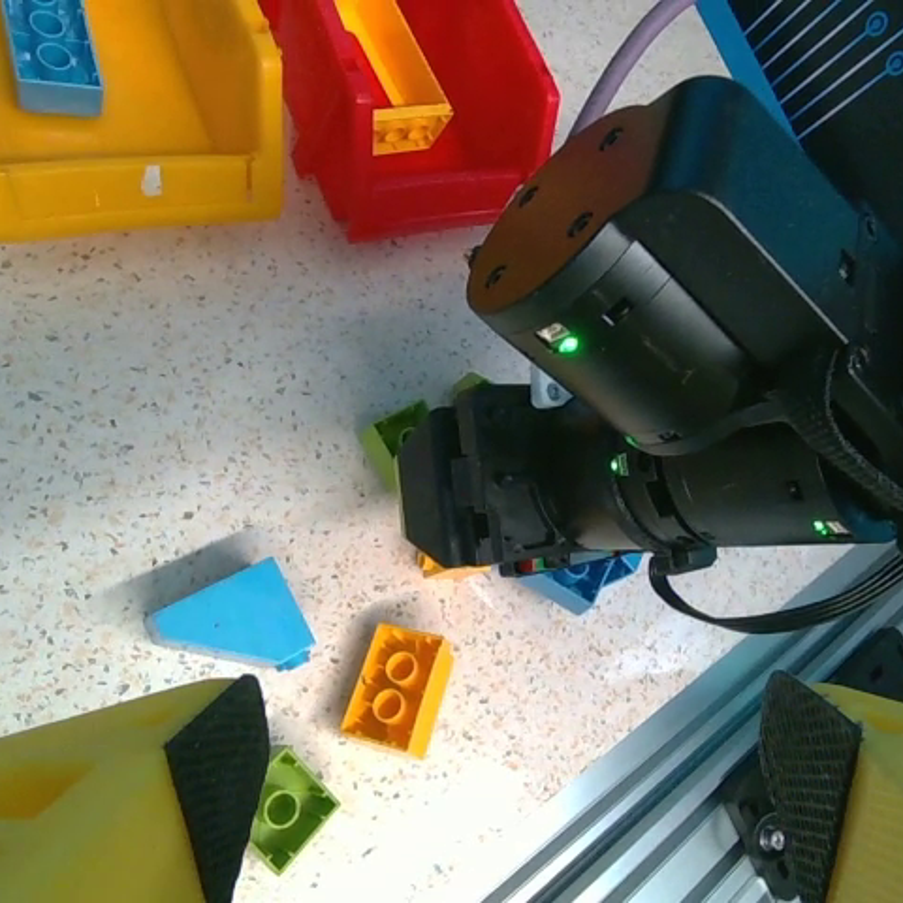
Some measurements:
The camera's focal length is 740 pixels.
If you cropped rows off the bottom of the photo one at a time, which of the blue wedge or the small green brick near [290, 809] would disappear first?
A. the blue wedge
B. the small green brick
Answer: B. the small green brick
If a sheet were pulled sideways across the picture so it covered the orange two-by-two brick near [397, 687] before the blue wedge, which side would it come from, right or left?
A. right
B. left
Answer: A. right
Which of the image's two halves, right or left, should you print if you want the blue wedge in the print?
A. right
B. left
Answer: B. left
If you rotated this photo by 180 degrees, would the small green brick near [290, 809] be the lower of the two, compared with the blue wedge?
A. yes
B. no
Answer: B. no
